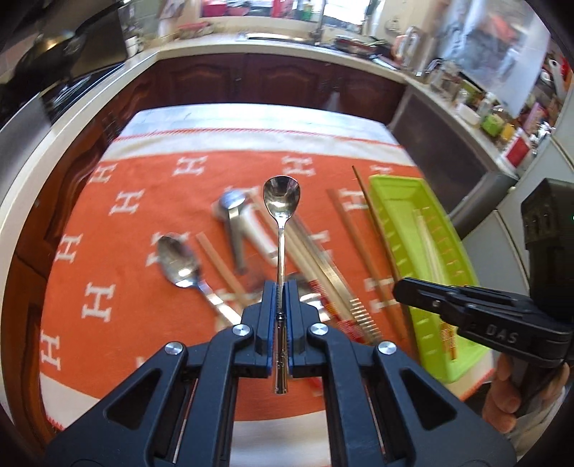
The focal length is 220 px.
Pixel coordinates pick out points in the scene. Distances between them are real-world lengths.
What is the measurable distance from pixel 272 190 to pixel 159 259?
0.166m

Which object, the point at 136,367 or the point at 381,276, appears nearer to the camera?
the point at 136,367

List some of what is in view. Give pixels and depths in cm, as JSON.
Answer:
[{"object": "orange cloth", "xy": [118, 273], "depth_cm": 20.6}, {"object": "green tray", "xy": [402, 194], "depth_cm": 33.6}, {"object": "small spoon", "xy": [281, 201], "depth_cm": 15.4}]

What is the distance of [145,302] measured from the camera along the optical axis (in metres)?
0.196

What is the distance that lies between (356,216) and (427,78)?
108.6 centimetres

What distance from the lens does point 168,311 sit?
0.196 m

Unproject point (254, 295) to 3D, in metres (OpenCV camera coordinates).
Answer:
(-0.028, 0.073, 0.224)

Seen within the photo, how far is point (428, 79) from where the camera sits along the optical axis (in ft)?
2.477

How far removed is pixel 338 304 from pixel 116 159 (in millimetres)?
429

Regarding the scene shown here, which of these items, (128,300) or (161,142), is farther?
(161,142)

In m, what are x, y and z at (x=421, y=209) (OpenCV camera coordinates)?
(0.240, -0.028, 0.324)

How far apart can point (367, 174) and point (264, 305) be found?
0.344 metres

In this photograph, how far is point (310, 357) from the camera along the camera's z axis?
71 mm

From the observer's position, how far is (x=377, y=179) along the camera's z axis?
0.984ft

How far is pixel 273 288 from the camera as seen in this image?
0.115 metres

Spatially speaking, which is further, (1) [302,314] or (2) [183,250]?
(2) [183,250]

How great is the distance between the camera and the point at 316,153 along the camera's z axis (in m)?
0.382

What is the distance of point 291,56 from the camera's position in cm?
67.8
